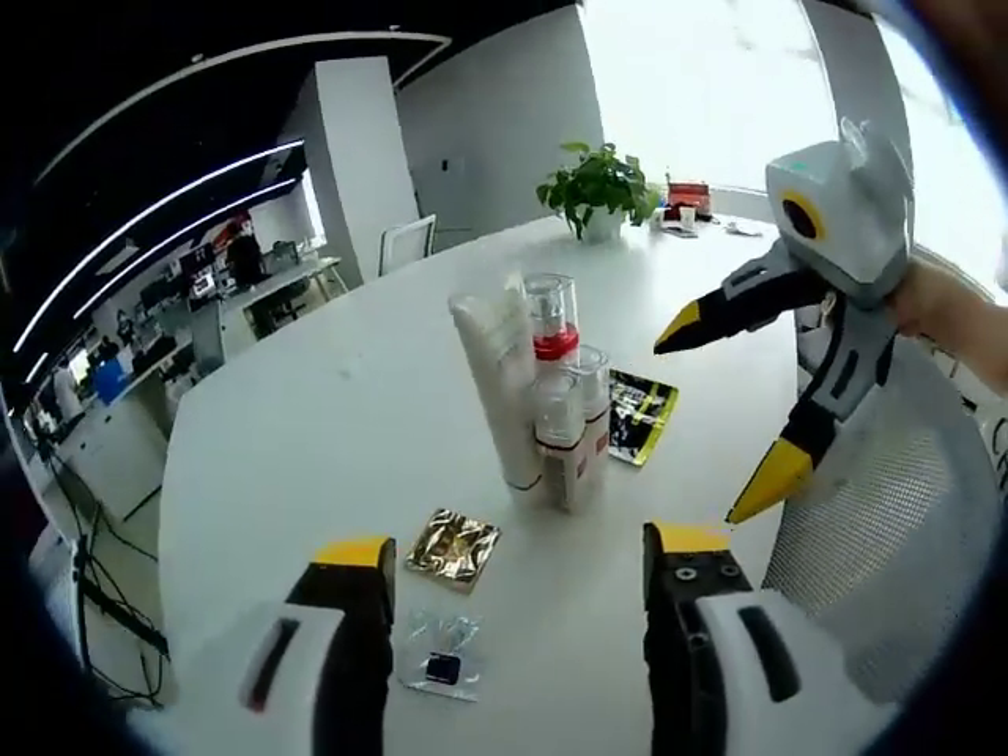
Is the shorter white bottle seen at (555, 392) narrow enough to fit in the gripper, which opens to 10mm?
A: No B: Yes
Answer:
A: No
Moving the crinkled gold foil packet so it sits at the potted plant: farther from the camera, or closer to the camera?
A: closer B: farther
Answer:
B: farther
Relative to the crinkled gold foil packet, is the potted plant up or down in the image?
A: down B: up
Answer:
B: up
The direction from the potted plant to the shorter white bottle in the image: down or up?
A: up B: down
Answer:
B: down
Which way, left or right, should the crinkled gold foil packet be dragged across the image to reach the potted plant?
A: right B: left
Answer:
A: right
